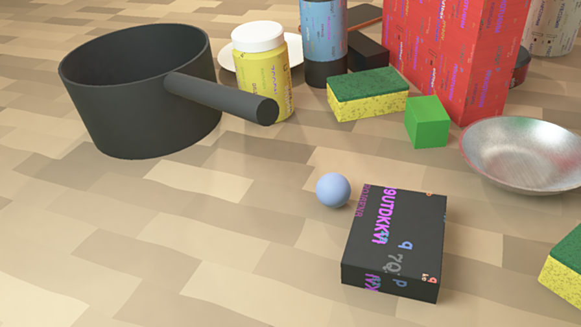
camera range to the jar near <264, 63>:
458mm.
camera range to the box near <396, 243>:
323mm.
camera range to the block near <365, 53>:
561mm.
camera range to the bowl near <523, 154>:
424mm.
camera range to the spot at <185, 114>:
471mm.
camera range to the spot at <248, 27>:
475mm.
